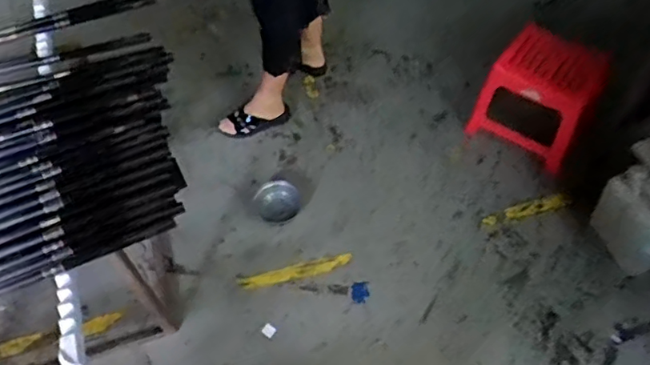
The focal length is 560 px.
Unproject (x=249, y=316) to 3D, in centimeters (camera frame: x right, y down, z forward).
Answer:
(-18.9, 33.5, 140.7)

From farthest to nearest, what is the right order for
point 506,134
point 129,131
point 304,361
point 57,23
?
point 506,134
point 304,361
point 57,23
point 129,131

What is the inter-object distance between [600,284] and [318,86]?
0.979 meters

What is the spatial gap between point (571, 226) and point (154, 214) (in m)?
1.003

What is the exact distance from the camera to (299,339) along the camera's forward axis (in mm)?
1395

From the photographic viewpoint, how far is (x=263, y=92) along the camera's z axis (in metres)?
1.669

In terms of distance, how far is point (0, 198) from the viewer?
3.135ft

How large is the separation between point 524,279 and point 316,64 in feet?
3.033

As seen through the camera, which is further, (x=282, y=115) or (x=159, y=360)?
(x=282, y=115)

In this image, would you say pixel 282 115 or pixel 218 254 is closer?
pixel 218 254

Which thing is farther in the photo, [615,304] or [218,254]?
[218,254]

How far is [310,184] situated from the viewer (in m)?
1.605

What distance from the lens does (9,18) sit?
81.12 inches

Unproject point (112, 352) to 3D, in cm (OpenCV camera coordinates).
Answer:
(-51.2, 41.0, 135.7)

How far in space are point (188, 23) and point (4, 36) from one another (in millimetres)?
801

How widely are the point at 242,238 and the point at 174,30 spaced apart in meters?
0.908

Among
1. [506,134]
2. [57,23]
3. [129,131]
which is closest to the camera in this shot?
[129,131]

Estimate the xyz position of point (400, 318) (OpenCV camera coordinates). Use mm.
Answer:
(183, 331, 1365)

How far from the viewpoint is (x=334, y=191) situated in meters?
1.565

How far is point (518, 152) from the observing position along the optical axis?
155.2cm

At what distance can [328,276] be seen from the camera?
141.7 centimetres

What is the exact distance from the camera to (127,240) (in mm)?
971

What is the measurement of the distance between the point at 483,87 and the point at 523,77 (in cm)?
19.7
